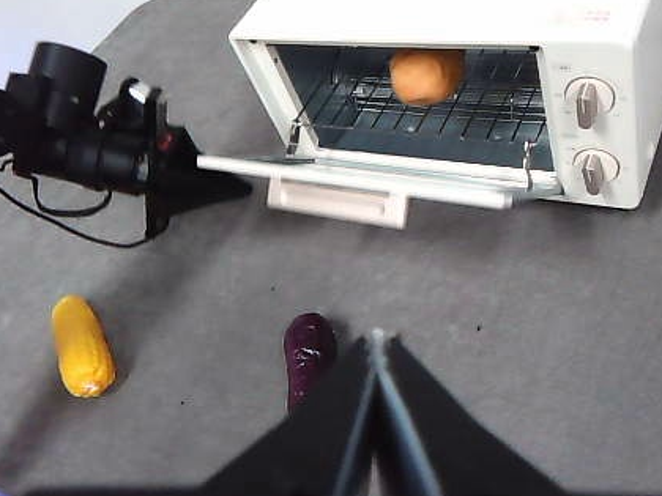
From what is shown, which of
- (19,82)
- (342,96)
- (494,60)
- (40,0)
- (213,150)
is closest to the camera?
(19,82)

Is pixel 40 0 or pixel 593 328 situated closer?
pixel 593 328

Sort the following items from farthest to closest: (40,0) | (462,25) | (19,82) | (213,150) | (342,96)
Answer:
(40,0) → (213,150) → (342,96) → (19,82) → (462,25)

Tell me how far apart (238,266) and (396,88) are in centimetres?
25.4

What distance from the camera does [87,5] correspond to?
4.294 feet

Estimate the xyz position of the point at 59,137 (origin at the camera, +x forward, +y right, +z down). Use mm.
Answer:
(637, -236, -97)

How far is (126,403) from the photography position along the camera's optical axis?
686 millimetres

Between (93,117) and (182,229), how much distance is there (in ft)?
0.633

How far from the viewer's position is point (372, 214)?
2.171ft

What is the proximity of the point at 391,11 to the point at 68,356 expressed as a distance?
43.5cm

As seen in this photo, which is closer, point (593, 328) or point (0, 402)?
point (593, 328)

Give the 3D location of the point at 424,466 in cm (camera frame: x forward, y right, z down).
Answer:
(8.5, 1.1, 2.6)

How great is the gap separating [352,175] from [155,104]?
19.1 cm

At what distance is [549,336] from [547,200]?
0.495ft

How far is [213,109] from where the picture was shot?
95.1cm

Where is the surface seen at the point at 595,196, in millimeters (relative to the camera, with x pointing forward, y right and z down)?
(605, 230, -45)

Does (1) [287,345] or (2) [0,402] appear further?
(2) [0,402]

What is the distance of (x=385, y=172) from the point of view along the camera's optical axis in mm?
704

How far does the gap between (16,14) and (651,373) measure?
1.347m

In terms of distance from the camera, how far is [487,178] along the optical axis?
0.653 m

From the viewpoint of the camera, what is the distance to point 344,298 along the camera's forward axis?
0.680m

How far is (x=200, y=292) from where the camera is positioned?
74.7cm

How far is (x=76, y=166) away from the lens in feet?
2.132
